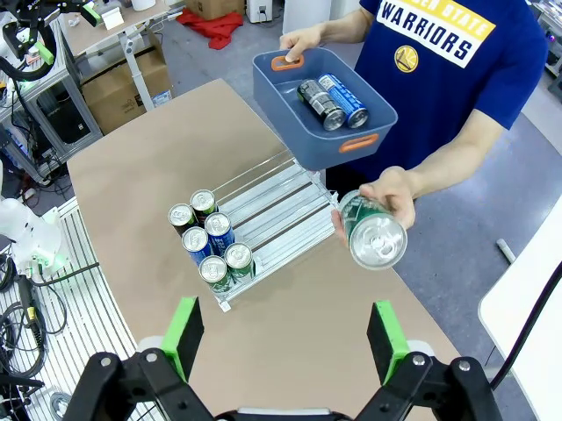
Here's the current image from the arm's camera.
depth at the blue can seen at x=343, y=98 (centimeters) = 59.1
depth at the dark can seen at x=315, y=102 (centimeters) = 58.7
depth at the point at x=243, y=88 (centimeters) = 218.7
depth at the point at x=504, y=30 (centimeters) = 40.1
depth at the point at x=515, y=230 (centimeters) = 176.6
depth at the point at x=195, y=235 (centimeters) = 59.6
